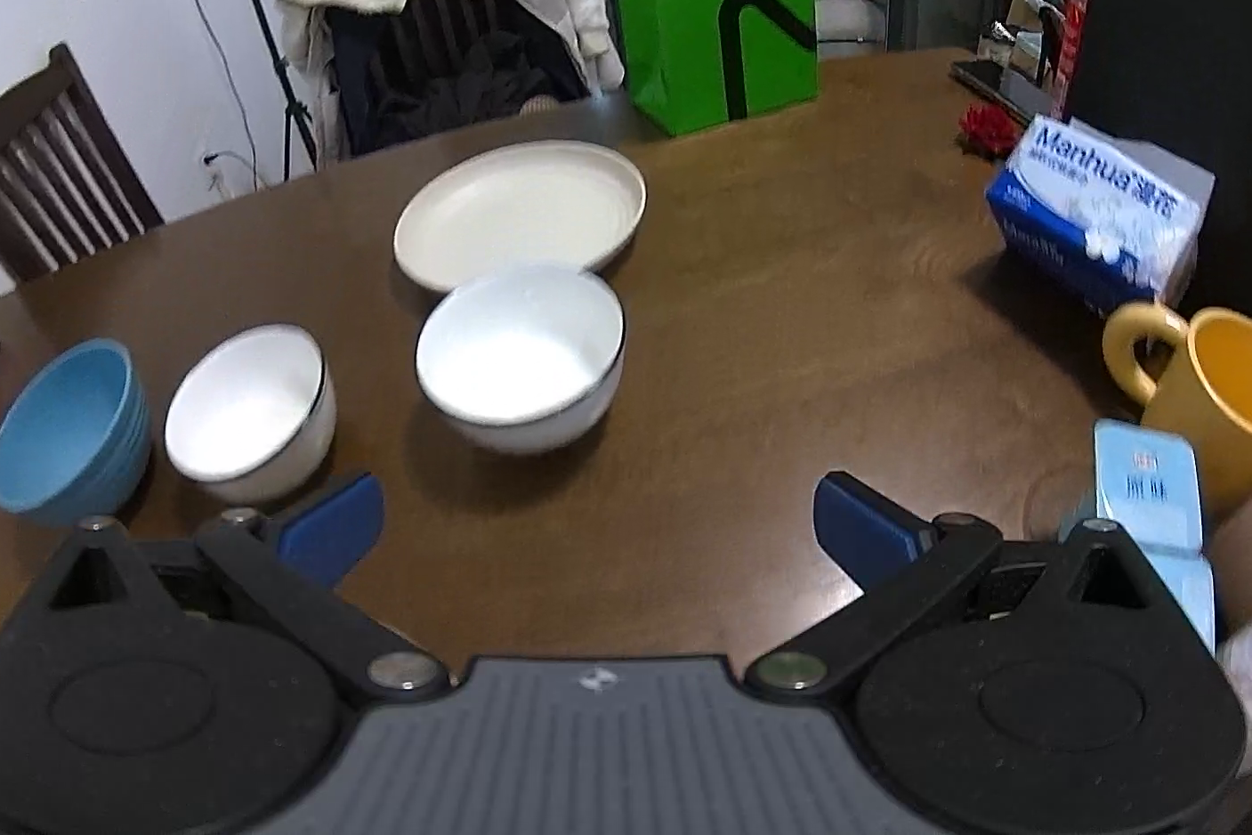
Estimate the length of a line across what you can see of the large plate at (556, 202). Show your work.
Actual span ≈ 20.2 cm
Edges: (395, 231), (645, 194)
Apparent span = √((645 − 395)² + (231 − 194)²) = 253 px
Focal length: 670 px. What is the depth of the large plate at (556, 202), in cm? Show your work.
Depth = focal length × actual span ÷ apparent span = 670 × 20.2 ÷ 253 = 53.5 cm
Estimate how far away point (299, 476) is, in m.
0.35
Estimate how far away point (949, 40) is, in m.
2.30
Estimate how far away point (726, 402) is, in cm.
38.1
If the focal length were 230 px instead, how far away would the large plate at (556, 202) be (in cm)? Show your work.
Depth = focal length × actual span ÷ apparent span = 230 × 20.2 ÷ 253 = 18.4 cm
